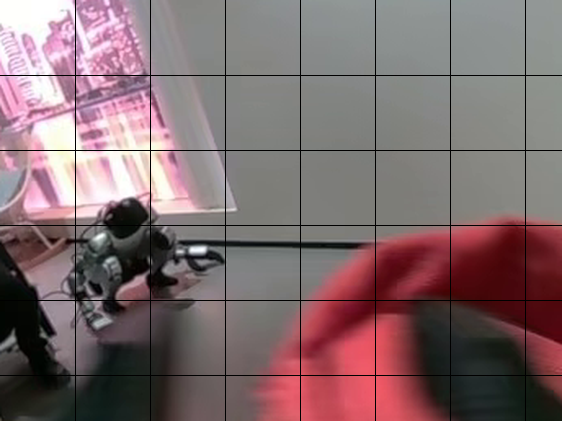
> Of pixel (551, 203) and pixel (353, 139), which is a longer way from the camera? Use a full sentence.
Between pixel (551, 203) and pixel (353, 139), the greater distance from the camera belongs to pixel (353, 139).
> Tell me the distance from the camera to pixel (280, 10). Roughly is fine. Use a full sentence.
The camera is separated from pixel (280, 10) by 2.4 meters.
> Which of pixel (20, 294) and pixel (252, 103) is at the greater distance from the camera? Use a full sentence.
Between pixel (20, 294) and pixel (252, 103), the one lying at greater depth is pixel (252, 103).
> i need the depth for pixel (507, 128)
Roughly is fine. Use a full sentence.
The camera sees pixel (507, 128) at a depth of 2.0 meters.
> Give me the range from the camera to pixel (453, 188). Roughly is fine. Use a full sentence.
The camera depth at pixel (453, 188) is 2.2 meters.
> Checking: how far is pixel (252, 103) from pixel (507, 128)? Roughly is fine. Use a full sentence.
The distance separating pixel (252, 103) and pixel (507, 128) is roughly 1.0 meters.
